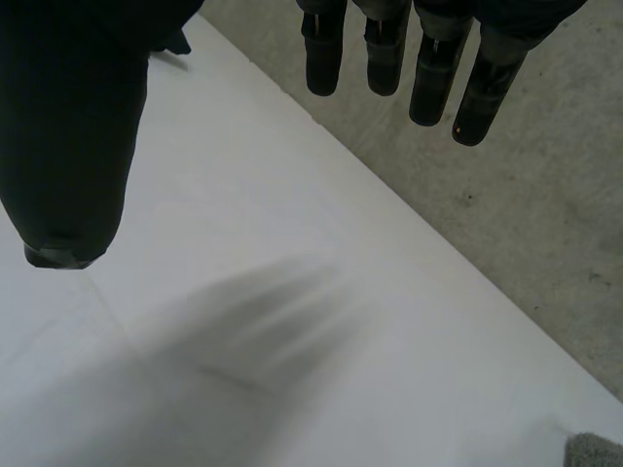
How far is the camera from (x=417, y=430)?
268 mm

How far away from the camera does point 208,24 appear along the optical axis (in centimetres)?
84.1

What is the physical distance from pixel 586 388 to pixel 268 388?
19.36 inches

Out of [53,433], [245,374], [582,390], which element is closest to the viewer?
[53,433]

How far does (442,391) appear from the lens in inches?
12.44

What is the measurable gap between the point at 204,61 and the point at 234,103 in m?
0.14

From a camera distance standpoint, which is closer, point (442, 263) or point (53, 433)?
point (53, 433)

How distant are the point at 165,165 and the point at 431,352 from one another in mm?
294

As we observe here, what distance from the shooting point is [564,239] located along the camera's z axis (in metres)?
0.55

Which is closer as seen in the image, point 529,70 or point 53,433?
point 53,433

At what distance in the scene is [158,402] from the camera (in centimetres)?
18.7

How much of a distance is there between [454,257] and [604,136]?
10.00 inches

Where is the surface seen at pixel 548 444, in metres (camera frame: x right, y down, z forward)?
(0.219, 0.195, 0.346)

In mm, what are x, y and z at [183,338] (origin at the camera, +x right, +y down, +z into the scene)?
(-72, 62, 221)

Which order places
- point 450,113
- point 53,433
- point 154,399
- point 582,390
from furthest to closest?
1. point 450,113
2. point 582,390
3. point 154,399
4. point 53,433

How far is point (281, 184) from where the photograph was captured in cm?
43.6

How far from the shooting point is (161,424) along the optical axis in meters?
0.18

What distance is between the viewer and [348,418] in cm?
24.3

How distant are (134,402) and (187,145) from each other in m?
0.27

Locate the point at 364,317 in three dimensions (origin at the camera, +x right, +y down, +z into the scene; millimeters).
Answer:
(49, 76, 334)

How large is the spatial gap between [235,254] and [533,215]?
47.4 centimetres

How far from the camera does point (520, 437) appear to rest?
1.080 ft
